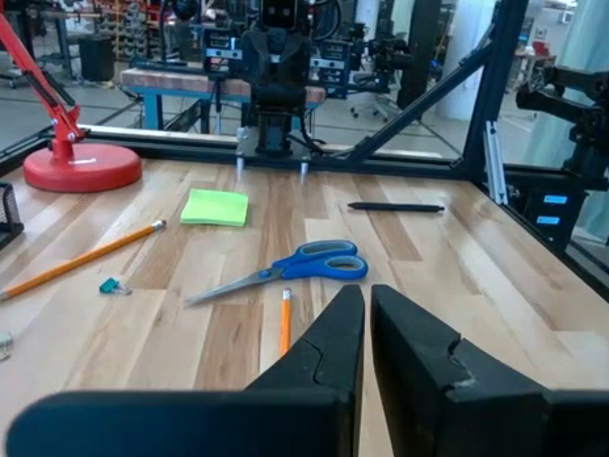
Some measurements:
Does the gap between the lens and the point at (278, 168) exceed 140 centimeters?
Nope
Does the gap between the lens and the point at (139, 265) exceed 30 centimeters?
Yep
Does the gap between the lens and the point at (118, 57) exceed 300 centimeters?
Yep
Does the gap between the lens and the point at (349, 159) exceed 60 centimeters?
Yep
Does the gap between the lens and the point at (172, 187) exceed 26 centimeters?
Yep
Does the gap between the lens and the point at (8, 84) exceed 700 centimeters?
Nope
